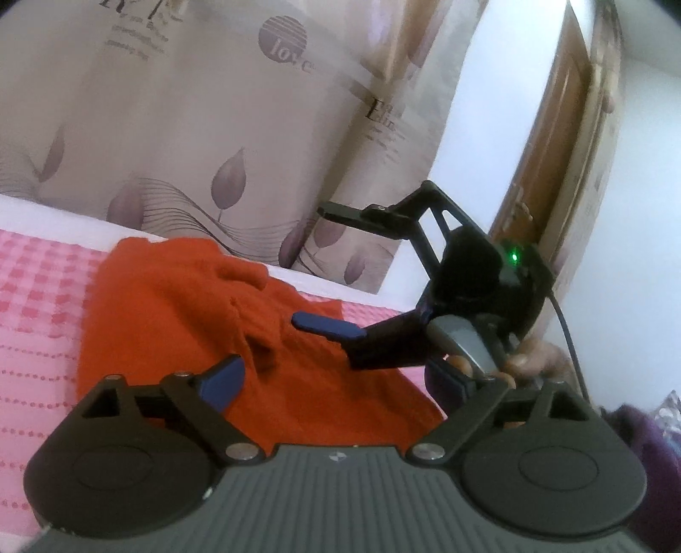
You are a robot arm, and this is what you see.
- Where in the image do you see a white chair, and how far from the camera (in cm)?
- white chair not found
